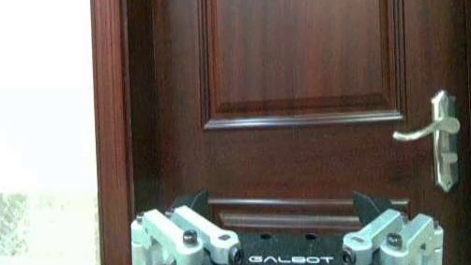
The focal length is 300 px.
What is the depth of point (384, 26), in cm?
63.8
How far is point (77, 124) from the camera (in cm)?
67.8
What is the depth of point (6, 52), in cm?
72.0
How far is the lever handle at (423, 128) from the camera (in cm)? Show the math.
Actual size ~ 11.6 cm
Opposite edges: (394, 134), (458, 123)
Size in the image = sqrt((458 - 394)**2 + (134 - 123)**2) = 65 px
Depth = focal length * actual size / size in the image = 300 * 11.6 / 65 = 53.5 cm
